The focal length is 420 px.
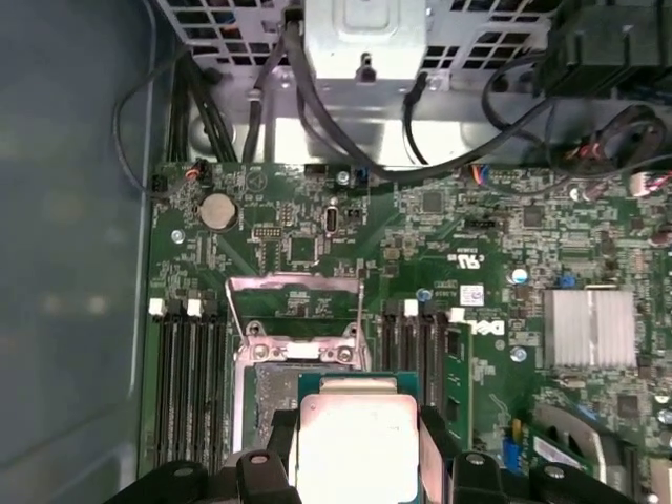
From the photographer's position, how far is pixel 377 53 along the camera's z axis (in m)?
0.163

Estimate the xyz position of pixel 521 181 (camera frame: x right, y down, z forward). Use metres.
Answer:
(0.109, -0.044, 0.241)

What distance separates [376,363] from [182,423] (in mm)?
113

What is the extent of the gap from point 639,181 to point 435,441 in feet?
0.686

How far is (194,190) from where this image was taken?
242mm

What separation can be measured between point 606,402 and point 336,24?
0.239 metres

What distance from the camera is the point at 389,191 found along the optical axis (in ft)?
0.793

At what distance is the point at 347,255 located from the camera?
239 mm

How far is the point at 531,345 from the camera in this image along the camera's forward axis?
23.3cm

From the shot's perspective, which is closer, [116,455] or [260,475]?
[260,475]

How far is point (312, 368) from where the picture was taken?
23.0 cm

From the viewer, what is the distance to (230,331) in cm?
23.4

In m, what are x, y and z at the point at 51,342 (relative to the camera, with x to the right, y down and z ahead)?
(-0.109, 0.034, 0.160)

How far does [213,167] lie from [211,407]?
0.447 feet

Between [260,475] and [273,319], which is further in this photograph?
[273,319]

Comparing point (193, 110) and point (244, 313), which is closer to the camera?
point (244, 313)

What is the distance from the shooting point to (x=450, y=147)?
10.11 inches
